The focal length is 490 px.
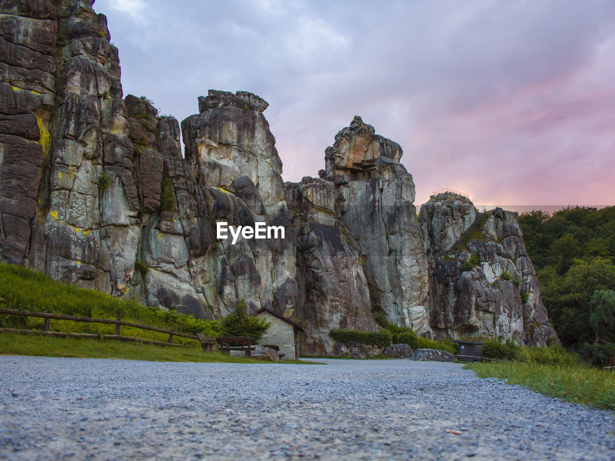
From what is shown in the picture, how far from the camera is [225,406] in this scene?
5.54m

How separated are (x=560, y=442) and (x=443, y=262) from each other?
55420 millimetres

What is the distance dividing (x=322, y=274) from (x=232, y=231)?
9.89 metres

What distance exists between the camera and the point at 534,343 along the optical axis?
56.3m

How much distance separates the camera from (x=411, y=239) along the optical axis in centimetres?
5390

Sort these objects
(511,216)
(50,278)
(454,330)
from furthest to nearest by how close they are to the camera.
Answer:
(511,216) → (454,330) → (50,278)

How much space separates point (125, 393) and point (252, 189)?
126 ft

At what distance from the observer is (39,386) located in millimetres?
6692

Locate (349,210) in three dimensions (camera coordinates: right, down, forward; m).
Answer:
(4.94, -2.38, 57.57)

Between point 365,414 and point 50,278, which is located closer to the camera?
point 365,414

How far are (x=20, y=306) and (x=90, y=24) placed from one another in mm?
26616

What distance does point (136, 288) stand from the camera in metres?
34.8

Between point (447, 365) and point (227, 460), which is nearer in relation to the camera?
point (227, 460)

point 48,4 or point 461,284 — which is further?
point 461,284

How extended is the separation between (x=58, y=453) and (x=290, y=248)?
40552 millimetres

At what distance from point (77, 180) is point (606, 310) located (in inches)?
2092

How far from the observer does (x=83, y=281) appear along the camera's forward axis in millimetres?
30712

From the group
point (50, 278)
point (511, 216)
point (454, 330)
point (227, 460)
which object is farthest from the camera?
point (511, 216)

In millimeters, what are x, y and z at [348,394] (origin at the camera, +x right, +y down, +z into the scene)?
(568, 2293, 6793)

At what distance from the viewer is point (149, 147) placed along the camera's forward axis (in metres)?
37.4

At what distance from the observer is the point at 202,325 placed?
26.0 meters

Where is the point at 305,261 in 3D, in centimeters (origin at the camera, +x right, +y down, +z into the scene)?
(-15, 303, 4684)

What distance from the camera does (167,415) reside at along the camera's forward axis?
497 centimetres
